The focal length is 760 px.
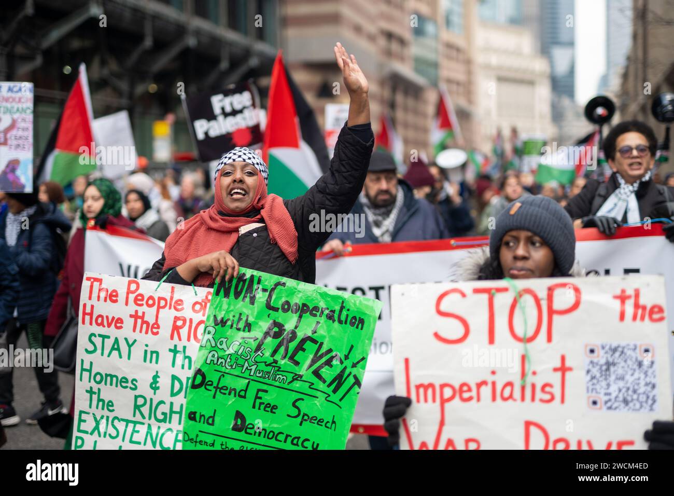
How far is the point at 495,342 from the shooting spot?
246 cm

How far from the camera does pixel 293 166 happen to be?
22.9 feet

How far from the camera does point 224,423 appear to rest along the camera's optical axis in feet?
9.05

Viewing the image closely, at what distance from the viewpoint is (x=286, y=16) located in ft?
123

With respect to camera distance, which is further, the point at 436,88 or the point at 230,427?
the point at 436,88

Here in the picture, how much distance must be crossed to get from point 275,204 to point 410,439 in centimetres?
113

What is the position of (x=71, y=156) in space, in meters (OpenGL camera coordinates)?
(-2.78, 0.96, -7.96)

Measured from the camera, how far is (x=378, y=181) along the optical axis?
554 centimetres

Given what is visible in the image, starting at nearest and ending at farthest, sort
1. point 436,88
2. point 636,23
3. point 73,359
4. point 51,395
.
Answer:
point 73,359 < point 51,395 < point 636,23 < point 436,88

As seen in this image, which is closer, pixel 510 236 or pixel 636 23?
pixel 510 236

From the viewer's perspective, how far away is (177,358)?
2889mm

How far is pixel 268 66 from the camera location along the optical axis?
32969 millimetres

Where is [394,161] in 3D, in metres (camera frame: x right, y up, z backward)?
(0.42, 0.64, -5.63)

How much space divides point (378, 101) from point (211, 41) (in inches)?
809

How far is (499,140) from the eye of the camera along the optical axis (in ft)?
90.0

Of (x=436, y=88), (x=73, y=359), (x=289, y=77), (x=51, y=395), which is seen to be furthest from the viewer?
(x=436, y=88)

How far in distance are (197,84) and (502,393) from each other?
27363mm

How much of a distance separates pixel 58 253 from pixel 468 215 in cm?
412

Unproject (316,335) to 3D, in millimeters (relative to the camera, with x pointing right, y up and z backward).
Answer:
(-76, -315, -2746)

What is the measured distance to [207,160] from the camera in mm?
7883

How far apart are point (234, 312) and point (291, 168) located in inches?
167

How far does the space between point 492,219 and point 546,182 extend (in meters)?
10.4
